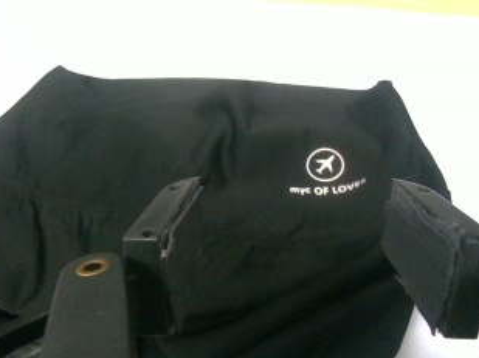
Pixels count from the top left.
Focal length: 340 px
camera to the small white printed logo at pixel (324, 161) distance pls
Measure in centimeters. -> 21.4 centimeters from the camera.
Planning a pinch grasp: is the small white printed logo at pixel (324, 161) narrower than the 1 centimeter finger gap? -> No
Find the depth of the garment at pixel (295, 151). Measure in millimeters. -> 221 millimeters from the camera.
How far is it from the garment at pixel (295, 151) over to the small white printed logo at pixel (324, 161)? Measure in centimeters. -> Approximately 2.1 centimeters.
